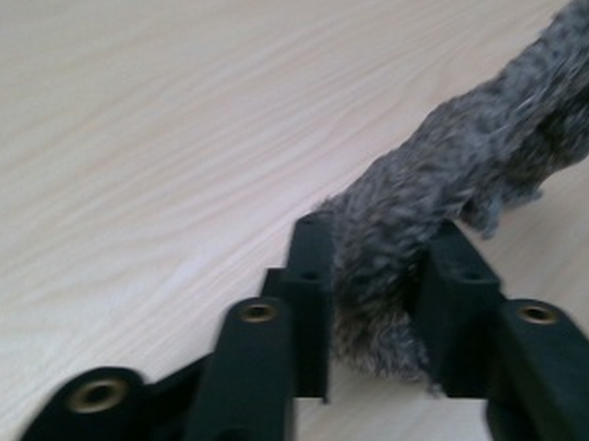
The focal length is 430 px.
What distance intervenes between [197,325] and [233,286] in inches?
0.99

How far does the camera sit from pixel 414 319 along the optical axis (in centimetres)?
9.5

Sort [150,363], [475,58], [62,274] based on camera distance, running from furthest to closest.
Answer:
1. [475,58]
2. [62,274]
3. [150,363]

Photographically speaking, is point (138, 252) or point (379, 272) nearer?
point (379, 272)

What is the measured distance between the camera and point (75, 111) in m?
0.284

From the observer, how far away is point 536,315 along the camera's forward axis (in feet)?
0.223

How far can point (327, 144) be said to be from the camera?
27.2 centimetres

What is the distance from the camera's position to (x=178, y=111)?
286 mm

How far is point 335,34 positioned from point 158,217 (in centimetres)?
20.9

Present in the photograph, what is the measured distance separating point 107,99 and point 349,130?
0.159 meters

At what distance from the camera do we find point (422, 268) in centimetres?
8.9

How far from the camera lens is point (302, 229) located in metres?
0.101

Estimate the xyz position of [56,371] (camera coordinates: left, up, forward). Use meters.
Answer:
(0.102, -0.065, 0.192)

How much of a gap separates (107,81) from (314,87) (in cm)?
14.0

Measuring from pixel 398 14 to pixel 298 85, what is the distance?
0.438 feet

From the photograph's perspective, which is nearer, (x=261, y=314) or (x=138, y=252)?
(x=261, y=314)

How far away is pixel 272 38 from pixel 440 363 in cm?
31.2

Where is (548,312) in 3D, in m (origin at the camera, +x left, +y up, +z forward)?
(-0.042, -0.015, 0.067)

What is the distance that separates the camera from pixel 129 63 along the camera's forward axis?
313 millimetres

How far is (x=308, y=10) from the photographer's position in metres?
0.360

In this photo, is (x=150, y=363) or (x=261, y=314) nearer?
(x=261, y=314)

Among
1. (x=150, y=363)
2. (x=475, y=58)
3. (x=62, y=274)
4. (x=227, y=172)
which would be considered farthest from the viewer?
(x=475, y=58)

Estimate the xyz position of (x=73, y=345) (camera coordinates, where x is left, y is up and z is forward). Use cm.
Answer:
(9.8, -5.6, 19.9)
